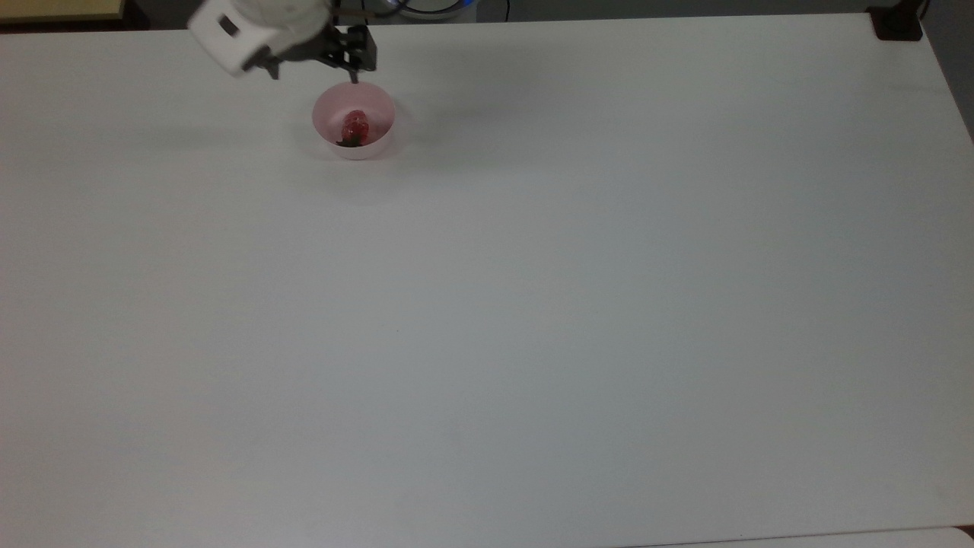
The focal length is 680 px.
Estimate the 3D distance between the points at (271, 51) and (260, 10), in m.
0.052
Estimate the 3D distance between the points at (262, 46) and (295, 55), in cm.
7.2
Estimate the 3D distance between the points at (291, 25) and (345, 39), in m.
0.115
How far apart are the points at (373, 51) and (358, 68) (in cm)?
2.6
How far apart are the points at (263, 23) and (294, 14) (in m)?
0.031
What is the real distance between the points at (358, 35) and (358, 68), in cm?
5.8
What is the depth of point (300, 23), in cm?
61.0
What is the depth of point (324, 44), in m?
0.688
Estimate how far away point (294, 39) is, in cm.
63.4
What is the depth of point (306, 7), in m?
0.595
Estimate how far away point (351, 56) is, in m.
0.768
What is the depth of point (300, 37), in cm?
63.3
